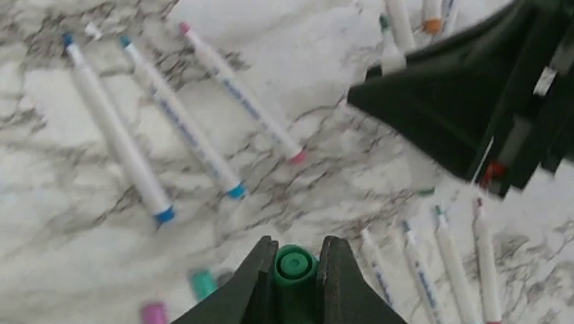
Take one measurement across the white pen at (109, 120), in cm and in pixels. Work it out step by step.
Actual size ≈ 11.0 cm
Edges: (62, 38), (166, 220)
Size in the image = √((166 - 62)² + (220 - 38)²) = 210 px
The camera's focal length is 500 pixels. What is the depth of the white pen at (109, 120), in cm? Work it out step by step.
Distance from the camera = focal length · actual size / size in the image = 500 · 11.0 / 210 = 26.2 cm
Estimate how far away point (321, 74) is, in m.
0.349
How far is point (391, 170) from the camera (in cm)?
38.2
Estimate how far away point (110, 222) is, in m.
0.275
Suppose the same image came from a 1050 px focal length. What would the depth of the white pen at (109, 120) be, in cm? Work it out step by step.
Distance from the camera = focal length · actual size / size in the image = 1050 · 11.0 / 210 = 55.0 cm
